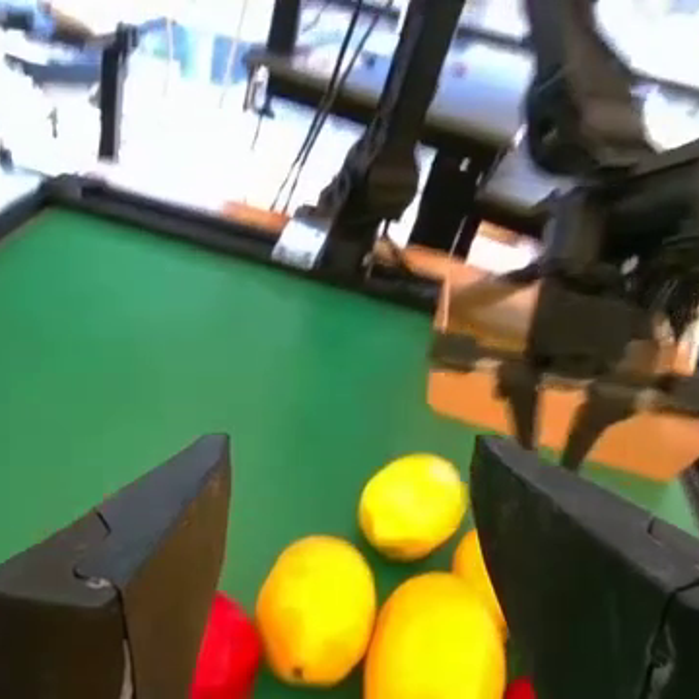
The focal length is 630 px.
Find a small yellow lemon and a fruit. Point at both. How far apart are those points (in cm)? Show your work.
Small yellow lemon: pixel (437, 653), depth ≈ 31.5 cm
Fruit: pixel (317, 595), depth ≈ 33.0 cm
Offset across the image ≈ 6.5 cm
Depth offset = 33.0 − 31.5 = 1.5 cm
Distance = √(offset across the image² + depth offset²) = √(6.5² + 1.5²) = 6.7 cm
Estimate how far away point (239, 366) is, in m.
0.571
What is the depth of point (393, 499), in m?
0.415
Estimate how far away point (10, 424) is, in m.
0.461
